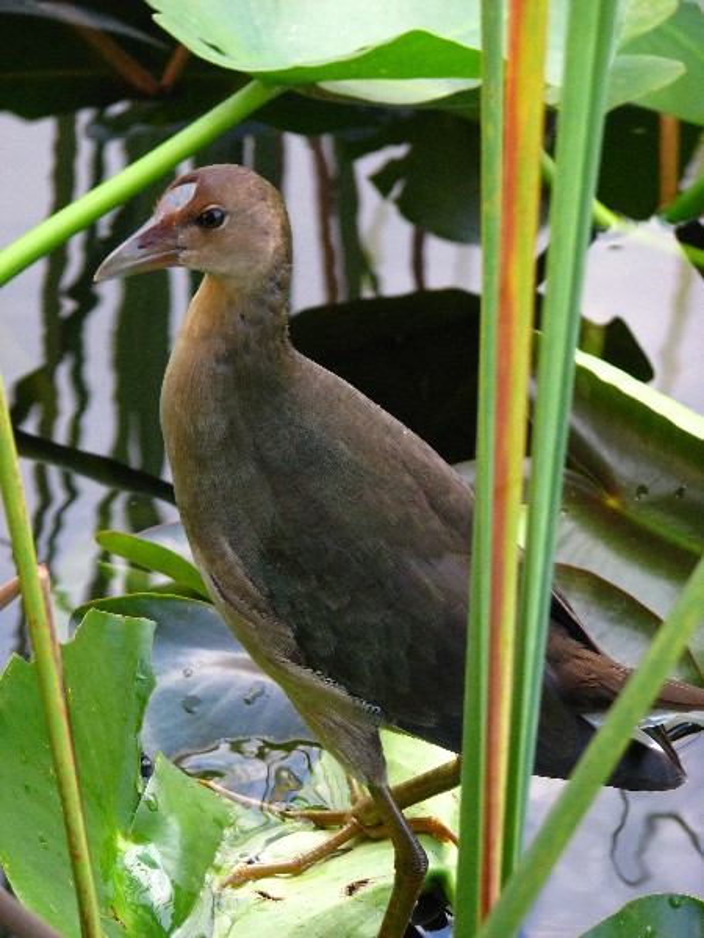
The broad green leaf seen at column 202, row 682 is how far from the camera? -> Looks like 28.7 inches.
